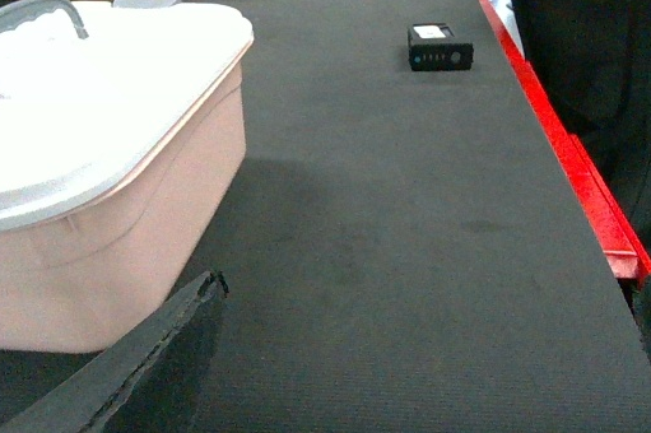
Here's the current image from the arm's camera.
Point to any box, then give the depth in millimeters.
[106, 238], 286 mm
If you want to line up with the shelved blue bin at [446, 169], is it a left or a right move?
I'd need a view that shows the shelved blue bin, and this one doesn't.
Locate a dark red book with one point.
I don't see any dark red book in this image.
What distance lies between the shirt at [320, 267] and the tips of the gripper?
This photo doesn't show any shirt.
